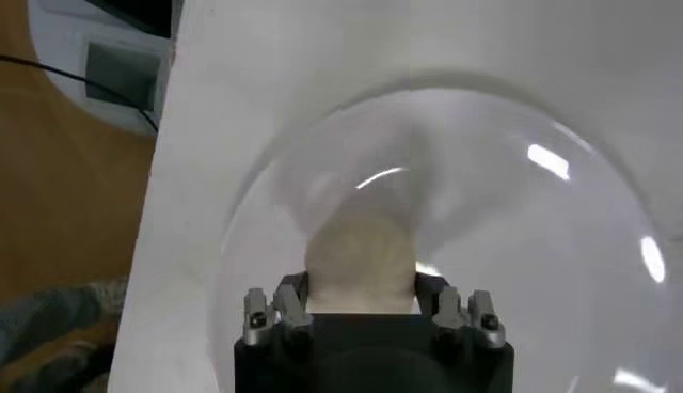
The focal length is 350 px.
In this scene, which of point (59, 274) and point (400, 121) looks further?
point (59, 274)

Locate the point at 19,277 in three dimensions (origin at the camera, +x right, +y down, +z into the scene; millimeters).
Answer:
(-1030, 250, 1097)

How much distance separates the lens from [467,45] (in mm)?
254

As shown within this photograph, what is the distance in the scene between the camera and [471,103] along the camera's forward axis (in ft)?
0.780

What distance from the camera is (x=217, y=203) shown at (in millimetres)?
267

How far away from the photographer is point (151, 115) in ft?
2.565

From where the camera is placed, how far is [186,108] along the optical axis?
266 millimetres

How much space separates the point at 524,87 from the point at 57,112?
1.326 m

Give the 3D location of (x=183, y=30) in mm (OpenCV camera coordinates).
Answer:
(-124, -127, 264)

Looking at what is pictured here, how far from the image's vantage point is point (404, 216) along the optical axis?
0.256 meters

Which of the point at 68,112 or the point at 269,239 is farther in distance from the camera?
the point at 68,112

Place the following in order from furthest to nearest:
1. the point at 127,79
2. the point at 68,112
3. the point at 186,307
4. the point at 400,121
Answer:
the point at 68,112 > the point at 127,79 > the point at 186,307 > the point at 400,121

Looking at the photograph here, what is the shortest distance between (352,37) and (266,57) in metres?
0.066

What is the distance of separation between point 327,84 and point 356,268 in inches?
5.34

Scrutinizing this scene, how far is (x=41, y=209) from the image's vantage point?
42.81 inches

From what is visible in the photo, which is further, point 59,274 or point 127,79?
point 59,274

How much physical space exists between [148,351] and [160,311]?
0.111ft

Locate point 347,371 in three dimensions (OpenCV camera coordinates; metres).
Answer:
(0.001, 0.063, 0.127)

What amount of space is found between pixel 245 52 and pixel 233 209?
119 mm

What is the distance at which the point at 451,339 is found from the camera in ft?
0.485

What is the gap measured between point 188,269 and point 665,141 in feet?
1.199

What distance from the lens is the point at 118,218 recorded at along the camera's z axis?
1078 millimetres

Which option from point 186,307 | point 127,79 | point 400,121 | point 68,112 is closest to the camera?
point 400,121
